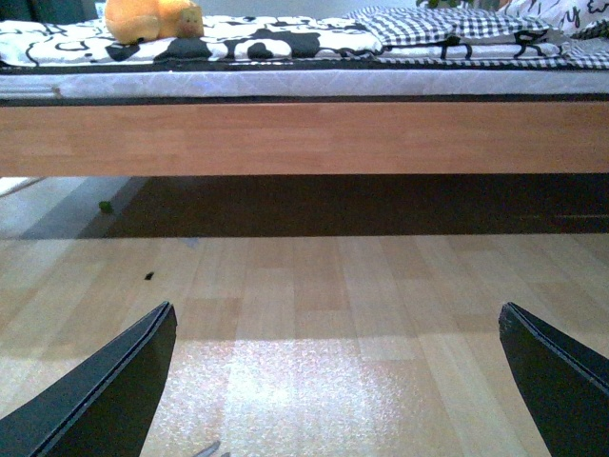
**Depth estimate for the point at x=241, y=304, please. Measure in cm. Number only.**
91.2

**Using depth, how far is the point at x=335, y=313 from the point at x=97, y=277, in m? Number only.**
0.637

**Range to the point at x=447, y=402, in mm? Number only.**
673

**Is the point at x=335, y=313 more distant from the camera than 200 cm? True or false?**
false

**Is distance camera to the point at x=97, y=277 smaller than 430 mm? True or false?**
false

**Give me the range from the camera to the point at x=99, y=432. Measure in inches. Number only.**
2.7

